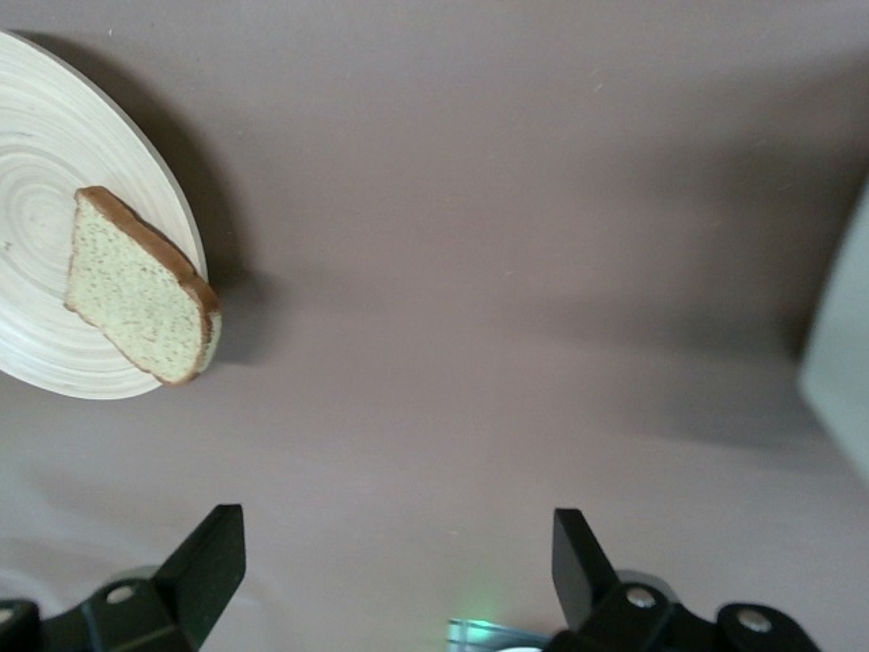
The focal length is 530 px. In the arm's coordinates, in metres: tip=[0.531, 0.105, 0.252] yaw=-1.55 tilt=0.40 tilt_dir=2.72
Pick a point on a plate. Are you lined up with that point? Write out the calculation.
Plate: at (68, 139)
Going straight down, the gripper lands at: (479, 255)
Offset right in the picture: about -0.300 m
Offset up in the picture: about 0.079 m
Picture right, in the arm's axes = (cos(yaw), sin(yaw)) = (cos(-1.55), sin(-1.55)) = (0.021, -1.000)
Picture up, in the arm's axes = (-sin(yaw), cos(yaw)) = (1.000, 0.021)
Move = offset right * picture right + offset up * picture up = -0.300 * (0.021, -1.000) + 0.079 * (1.000, 0.021) = (0.073, 0.302) m
New position = tip + move = (0.531, 0.105) + (0.073, 0.302) = (0.604, 0.407) m
Length of the move = sqrt(0.073^2 + 0.302^2) = 0.311 m
Lined up (within 0.02 m)? 0.311 >= 0.02, so no
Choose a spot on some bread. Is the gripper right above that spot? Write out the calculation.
Bread: at (133, 285)
Going straight down, the gripper lands at: (479, 255)
Offset right in the picture: about -0.256 m
Offset up in the picture: about -0.022 m
Picture right, in the arm's axes = (cos(yaw), sin(yaw)) = (cos(-1.55), sin(-1.55)) = (0.021, -1.000)
Picture up, in the arm's axes = (-sin(yaw), cos(yaw)) = (1.000, 0.021)
Move = offset right * picture right + offset up * picture up = -0.256 * (0.021, -1.000) + (-0.022) * (1.000, 0.021) = (-0.027, 0.256) m
New position = tip + move = (0.531, 0.105) + (-0.027, 0.256) = (0.504, 0.361) m
Length of the move = sqrt((-0.027)^2 + 0.256^2) = 0.257 m
Lined up (within 0.02 m)? 0.257 >= 0.02, so no
